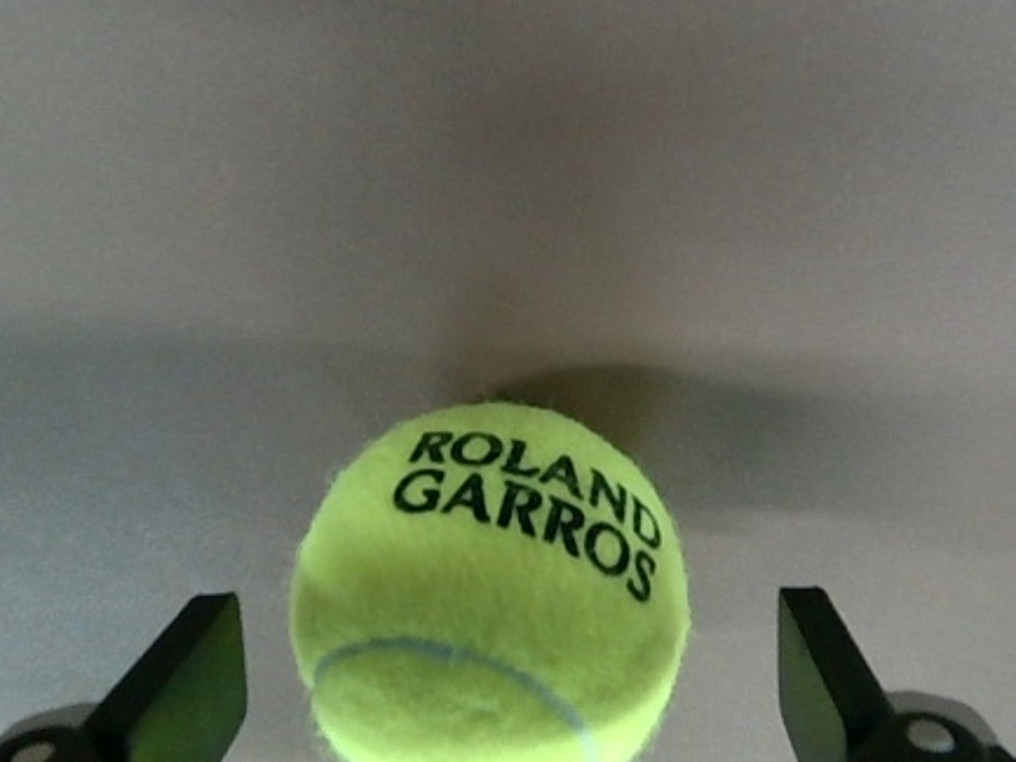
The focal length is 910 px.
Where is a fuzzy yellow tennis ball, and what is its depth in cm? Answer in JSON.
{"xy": [489, 606], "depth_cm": 12.7}
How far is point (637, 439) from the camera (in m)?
0.176
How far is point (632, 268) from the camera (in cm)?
15.9
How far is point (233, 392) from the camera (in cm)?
18.2
